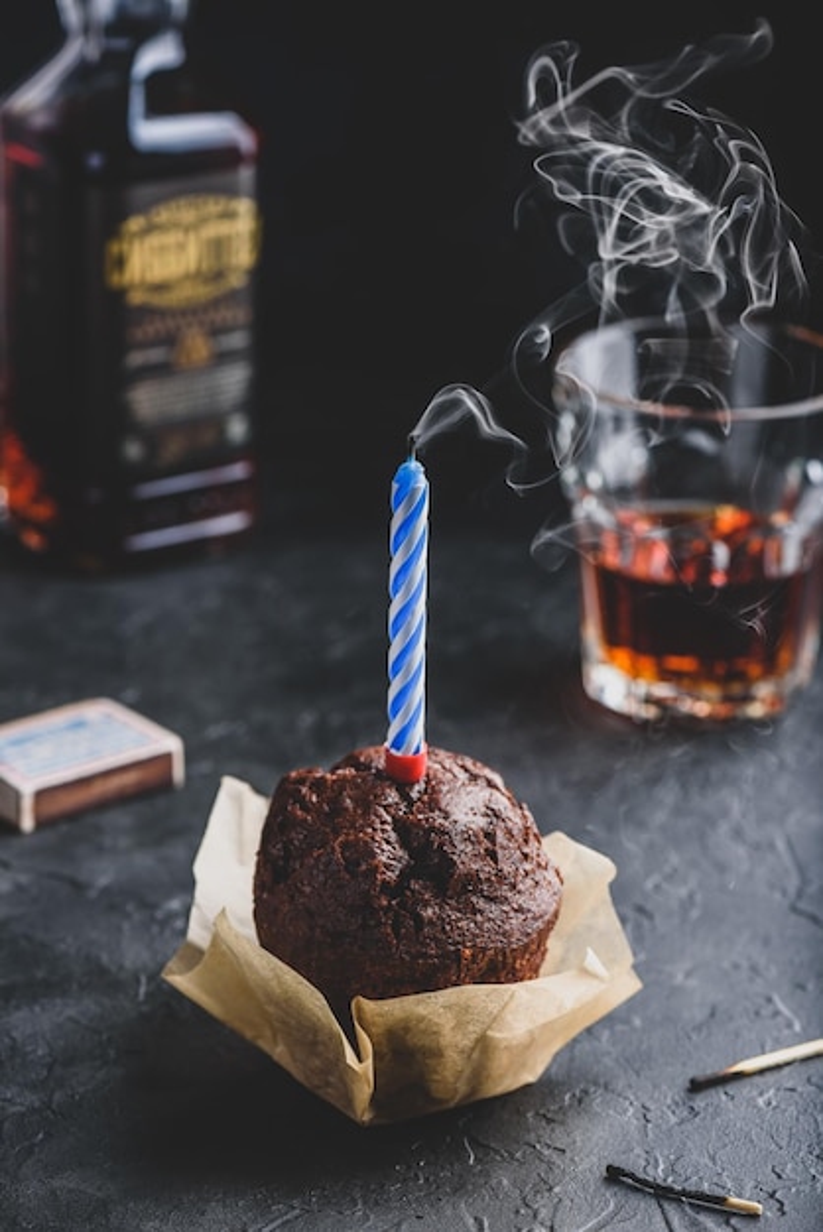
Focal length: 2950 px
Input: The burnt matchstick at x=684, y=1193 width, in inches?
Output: Roughly 0.1in
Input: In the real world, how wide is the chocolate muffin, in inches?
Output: Roughly 2.4in
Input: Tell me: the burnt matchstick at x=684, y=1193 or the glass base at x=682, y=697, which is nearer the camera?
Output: The burnt matchstick
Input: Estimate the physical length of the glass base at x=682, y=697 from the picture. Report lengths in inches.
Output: Roughly 2.2in
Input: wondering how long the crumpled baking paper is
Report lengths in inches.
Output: Roughly 3.8in
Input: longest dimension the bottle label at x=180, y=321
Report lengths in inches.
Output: Roughly 3.3in
